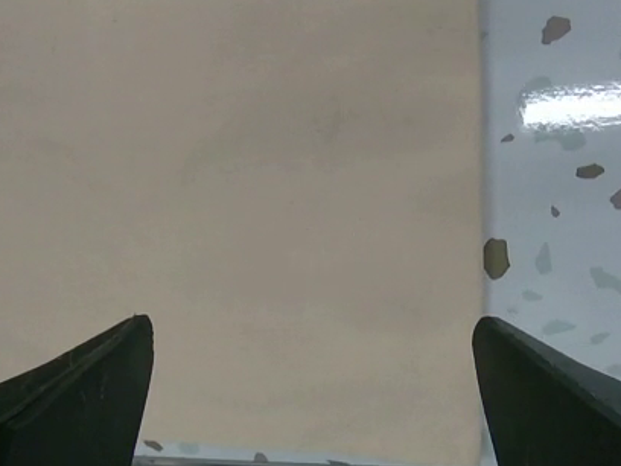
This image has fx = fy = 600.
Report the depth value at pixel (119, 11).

247 millimetres

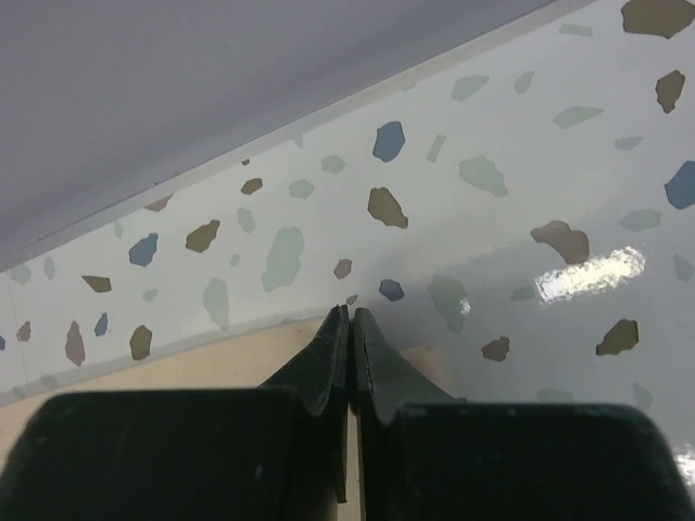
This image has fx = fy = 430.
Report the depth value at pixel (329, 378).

86 millimetres

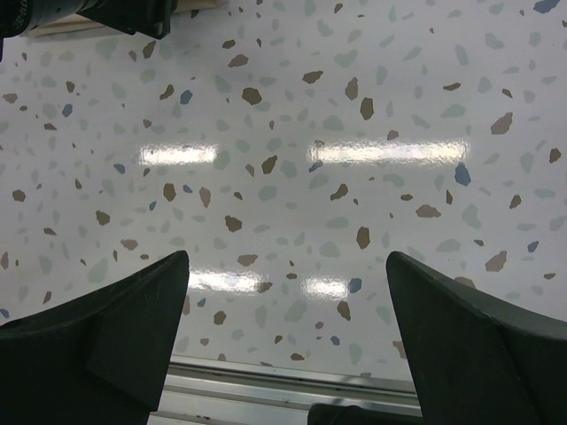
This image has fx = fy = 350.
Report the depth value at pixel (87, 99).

380 millimetres

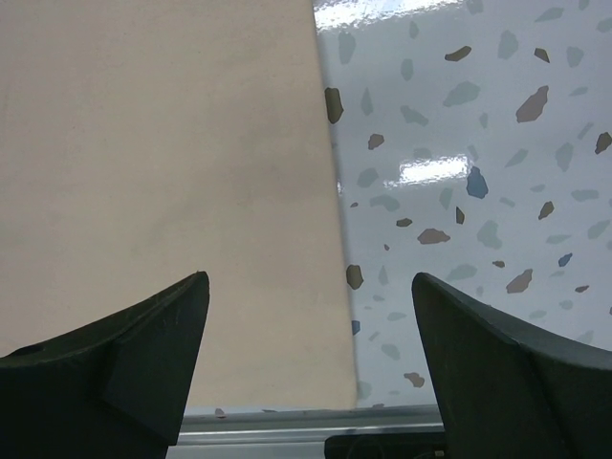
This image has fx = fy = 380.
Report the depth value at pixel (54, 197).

266 millimetres

